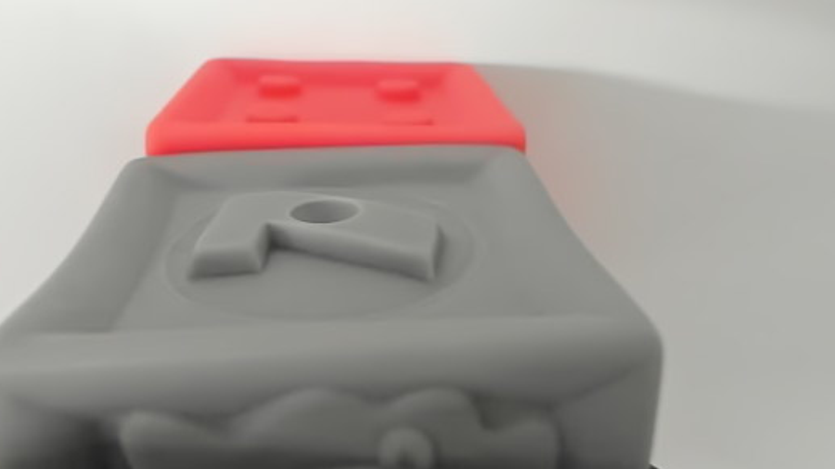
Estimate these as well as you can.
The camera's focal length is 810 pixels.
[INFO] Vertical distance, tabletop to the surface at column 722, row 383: 0.0 centimeters
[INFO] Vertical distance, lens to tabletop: 15.9 centimeters
